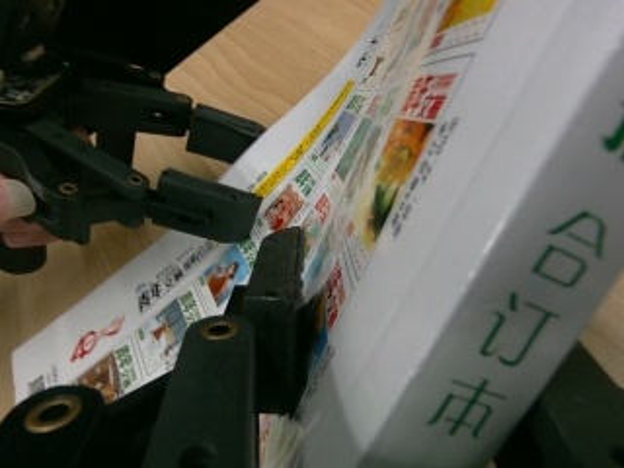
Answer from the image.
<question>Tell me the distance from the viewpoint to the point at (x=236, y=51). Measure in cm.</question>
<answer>about 31.8 cm</answer>
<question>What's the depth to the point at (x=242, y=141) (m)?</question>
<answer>about 0.211 m</answer>
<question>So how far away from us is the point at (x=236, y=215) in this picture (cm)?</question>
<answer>about 16.9 cm</answer>
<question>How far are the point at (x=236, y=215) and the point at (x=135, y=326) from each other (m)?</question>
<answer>about 0.083 m</answer>
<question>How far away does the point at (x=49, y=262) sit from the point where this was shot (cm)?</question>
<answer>about 26.8 cm</answer>
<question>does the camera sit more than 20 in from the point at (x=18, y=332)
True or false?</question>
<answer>false</answer>
